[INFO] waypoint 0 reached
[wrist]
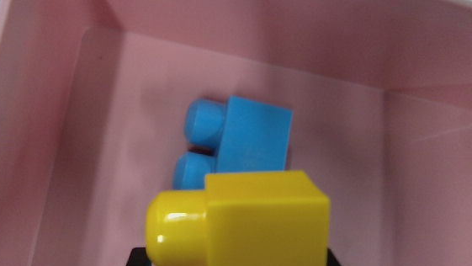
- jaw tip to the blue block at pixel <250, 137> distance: 3 in
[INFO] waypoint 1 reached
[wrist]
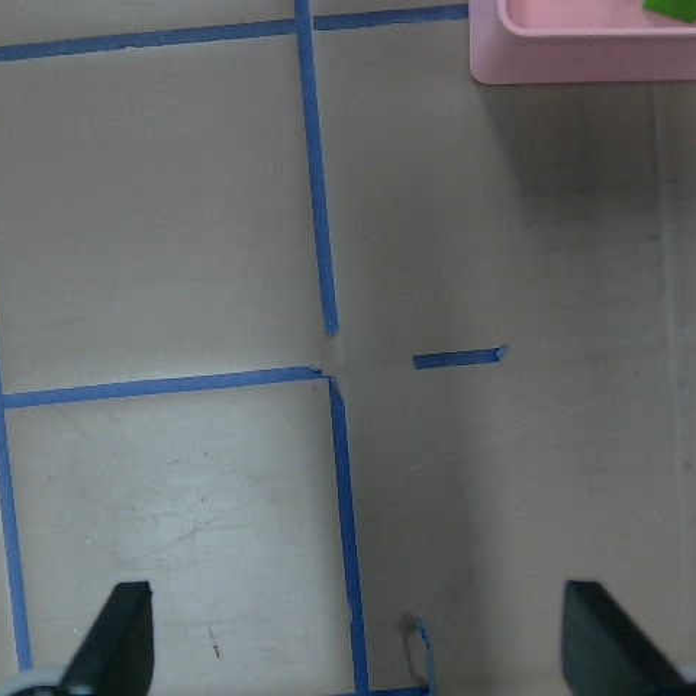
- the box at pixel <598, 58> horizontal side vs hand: Right
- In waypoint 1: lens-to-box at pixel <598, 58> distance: 16 in
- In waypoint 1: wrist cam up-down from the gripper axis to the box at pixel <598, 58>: Up 8 in
